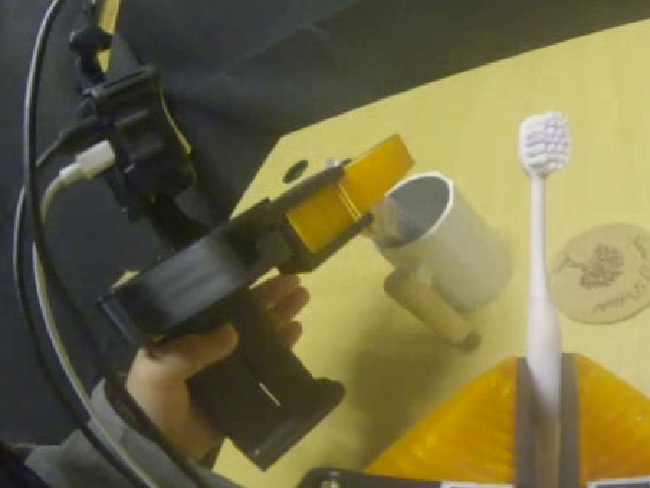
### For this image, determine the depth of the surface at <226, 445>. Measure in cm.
47.3 cm

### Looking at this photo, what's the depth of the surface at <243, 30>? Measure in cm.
83.1 cm

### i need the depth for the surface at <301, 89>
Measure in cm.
88.4 cm

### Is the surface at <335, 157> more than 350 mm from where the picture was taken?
yes

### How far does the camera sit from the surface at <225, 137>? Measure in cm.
113.2 cm

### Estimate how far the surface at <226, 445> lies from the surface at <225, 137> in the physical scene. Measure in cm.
85.4 cm

